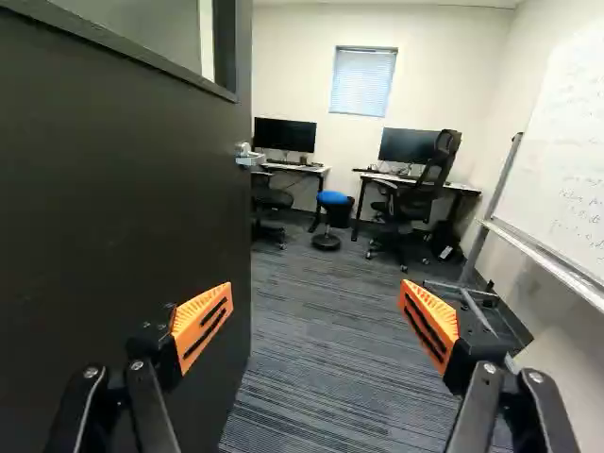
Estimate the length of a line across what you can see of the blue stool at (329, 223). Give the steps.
Real size: about 61.4 cm
Edge pixels: (324, 250), (337, 192)
Size in the image = sqrt((337 - 324)^2 + (250 - 192)^2) = 59 px
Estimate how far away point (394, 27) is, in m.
2.392
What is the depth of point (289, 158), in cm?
310.3
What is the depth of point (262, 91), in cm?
293.4
